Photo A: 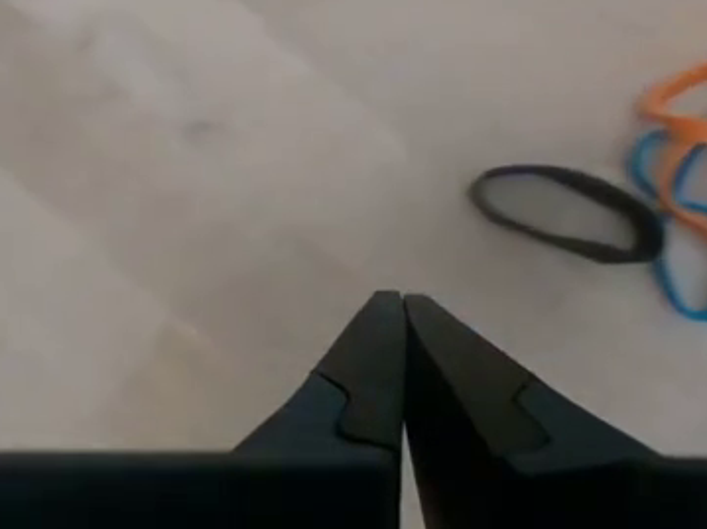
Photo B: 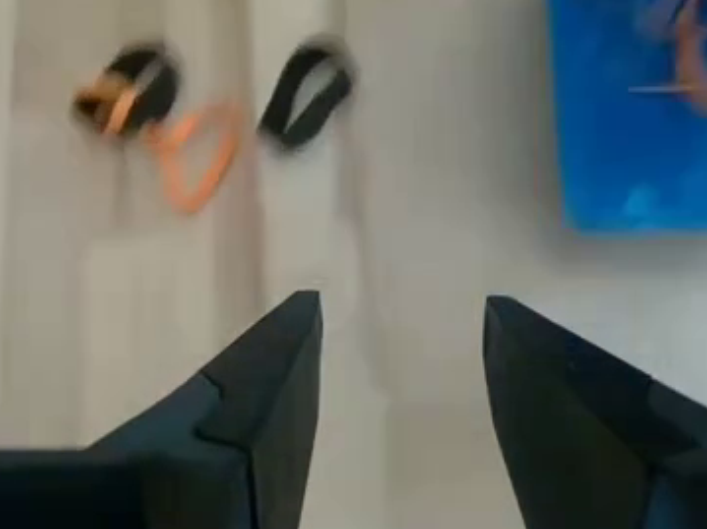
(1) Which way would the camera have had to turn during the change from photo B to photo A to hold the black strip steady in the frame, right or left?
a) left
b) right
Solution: b
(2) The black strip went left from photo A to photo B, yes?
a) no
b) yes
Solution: b
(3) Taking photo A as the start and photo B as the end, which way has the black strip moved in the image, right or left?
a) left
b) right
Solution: a
